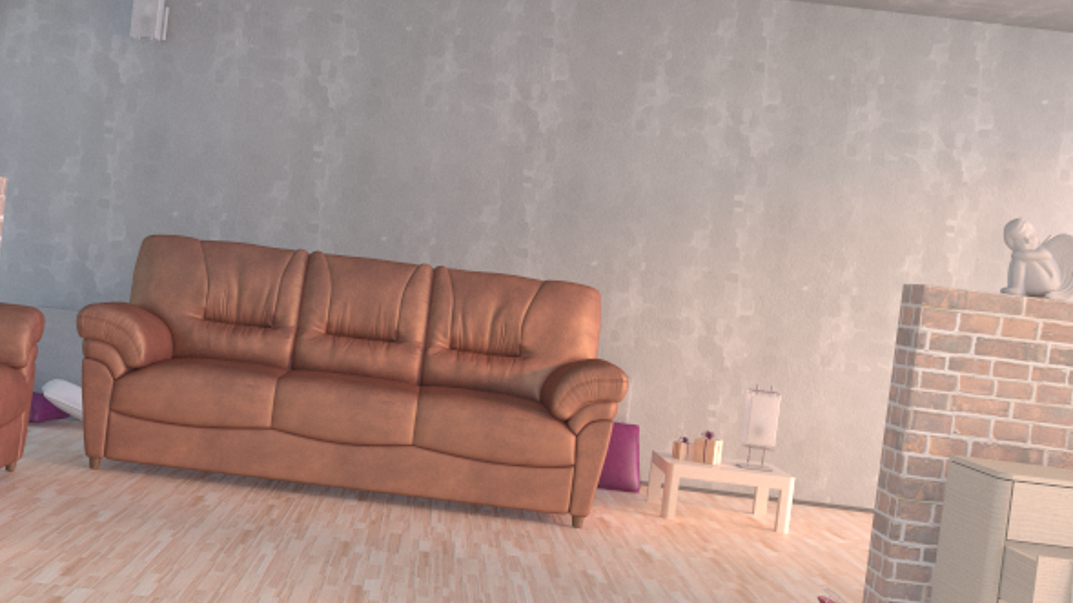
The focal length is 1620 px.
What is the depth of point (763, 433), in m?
7.075
